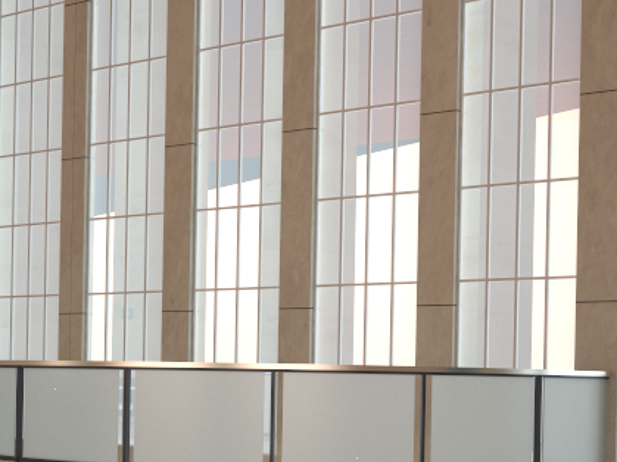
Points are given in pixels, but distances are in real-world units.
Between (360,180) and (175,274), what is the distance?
197 inches

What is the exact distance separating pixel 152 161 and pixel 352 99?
547 cm

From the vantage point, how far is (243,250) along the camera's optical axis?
88.1ft

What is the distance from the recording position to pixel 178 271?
91.1 ft

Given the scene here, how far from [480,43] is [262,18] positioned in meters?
5.33

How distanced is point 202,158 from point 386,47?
197 inches

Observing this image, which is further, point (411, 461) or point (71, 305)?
point (71, 305)

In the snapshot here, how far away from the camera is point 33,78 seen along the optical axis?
1243 inches

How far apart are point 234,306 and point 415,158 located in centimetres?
519

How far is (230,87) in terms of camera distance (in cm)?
2752

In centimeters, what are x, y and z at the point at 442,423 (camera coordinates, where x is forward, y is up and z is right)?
(1876, -279, 195)

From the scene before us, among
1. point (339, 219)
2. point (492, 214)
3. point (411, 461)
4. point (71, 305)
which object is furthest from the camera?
point (71, 305)

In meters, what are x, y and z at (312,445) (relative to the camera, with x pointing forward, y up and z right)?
(18.64, -3.09, 0.06)

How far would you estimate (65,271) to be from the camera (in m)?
30.0

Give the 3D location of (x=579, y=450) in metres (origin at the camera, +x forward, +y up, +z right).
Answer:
(20.35, -3.49, 4.32)

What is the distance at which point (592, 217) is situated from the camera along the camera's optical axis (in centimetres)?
2174

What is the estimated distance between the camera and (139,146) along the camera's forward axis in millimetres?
29090

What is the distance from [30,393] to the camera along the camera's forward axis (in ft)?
68.8

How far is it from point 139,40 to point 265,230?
5.74 m

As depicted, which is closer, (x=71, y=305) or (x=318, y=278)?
(x=318, y=278)

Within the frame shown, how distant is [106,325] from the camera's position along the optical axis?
29209mm

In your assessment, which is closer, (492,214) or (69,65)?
(492,214)

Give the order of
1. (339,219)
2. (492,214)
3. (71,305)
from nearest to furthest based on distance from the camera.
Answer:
(492,214) → (339,219) → (71,305)
